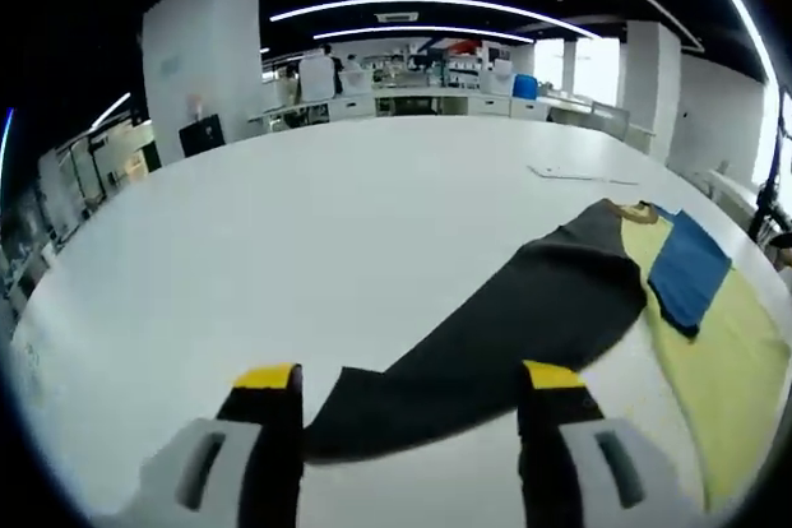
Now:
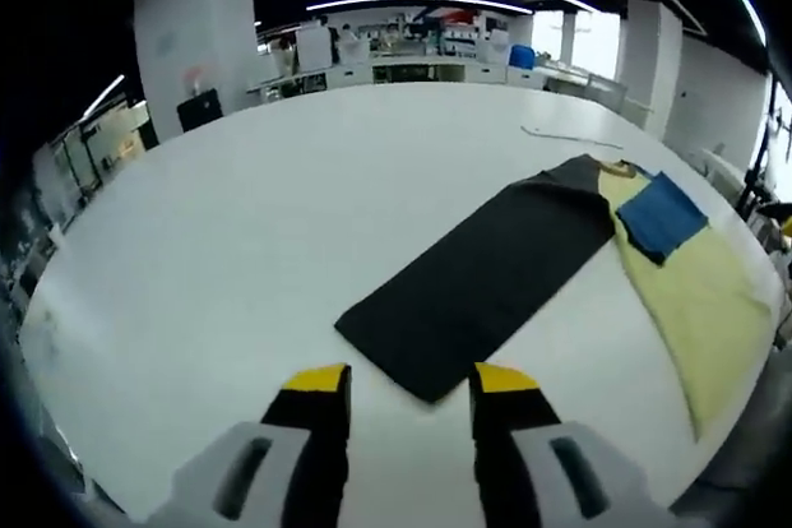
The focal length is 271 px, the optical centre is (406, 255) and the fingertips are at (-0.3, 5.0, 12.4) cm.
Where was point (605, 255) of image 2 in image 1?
[634, 332]
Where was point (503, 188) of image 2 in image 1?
[520, 248]
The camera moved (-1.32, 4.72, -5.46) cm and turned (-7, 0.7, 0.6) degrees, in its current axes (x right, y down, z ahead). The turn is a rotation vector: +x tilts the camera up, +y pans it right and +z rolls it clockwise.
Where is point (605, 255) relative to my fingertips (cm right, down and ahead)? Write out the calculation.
Same point in image 1: (634, 332)
Lens distortion: too large to triangulate
Estimated depth ~ 22.0 cm
Right of the camera ~ 20.2 cm
Down from the camera ~ 0.0 cm
Offset = (right, down, depth) - fingertips = (20.2, 0.0, 22.0) - (-0.3, 5.0, 12.4) = (20.5, -5.0, 9.6) cm
Would closing now pinch that exact spot? no
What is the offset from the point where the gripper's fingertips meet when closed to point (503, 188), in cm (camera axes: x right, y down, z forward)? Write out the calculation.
Same point in image 1: (520, 248)
Lens distortion: too large to triangulate
Estimated depth ~ 30.5 cm
Right of the camera ~ 11.7 cm
Down from the camera ~ -8.2 cm
Offset = (right, down, depth) - fingertips = (11.7, -8.2, 30.5) - (-0.3, 5.0, 12.4) = (12.0, -13.2, 18.1) cm
Would closing now pinch that exact spot? no
